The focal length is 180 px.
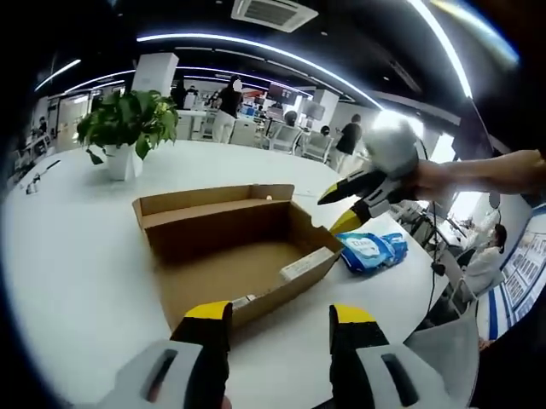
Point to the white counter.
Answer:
(77, 281)

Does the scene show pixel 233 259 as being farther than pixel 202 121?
No

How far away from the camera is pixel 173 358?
1.81 inches

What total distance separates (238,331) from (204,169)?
566 mm

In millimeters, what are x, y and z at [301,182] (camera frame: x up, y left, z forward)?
(171, -89, 773)

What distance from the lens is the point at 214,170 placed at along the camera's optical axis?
0.620 metres

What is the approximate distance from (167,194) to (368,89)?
5.170 metres

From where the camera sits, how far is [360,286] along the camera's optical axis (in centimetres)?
35.5

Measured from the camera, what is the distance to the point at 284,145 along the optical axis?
2.728 meters

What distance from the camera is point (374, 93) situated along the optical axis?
10.865 ft

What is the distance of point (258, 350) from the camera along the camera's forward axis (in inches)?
7.79

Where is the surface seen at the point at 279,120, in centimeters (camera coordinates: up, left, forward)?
(181.7, 3.2, 285.8)

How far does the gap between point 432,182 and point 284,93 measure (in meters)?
3.402

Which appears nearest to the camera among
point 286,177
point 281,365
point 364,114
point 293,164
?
point 281,365

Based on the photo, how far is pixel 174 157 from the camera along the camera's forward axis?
0.635 metres

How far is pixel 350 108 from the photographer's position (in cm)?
464.5

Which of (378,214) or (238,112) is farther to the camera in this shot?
(238,112)

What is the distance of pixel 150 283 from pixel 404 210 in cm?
250.5
